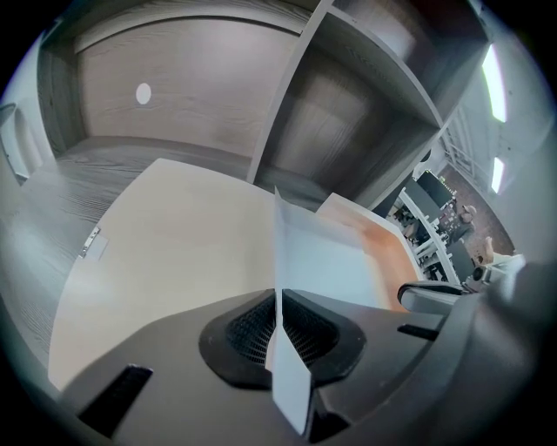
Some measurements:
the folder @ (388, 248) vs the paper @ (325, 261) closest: The paper
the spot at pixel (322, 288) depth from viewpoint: 158 mm
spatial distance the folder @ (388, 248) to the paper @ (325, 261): 190 mm
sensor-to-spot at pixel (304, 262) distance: 173 mm
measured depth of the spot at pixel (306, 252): 187 mm
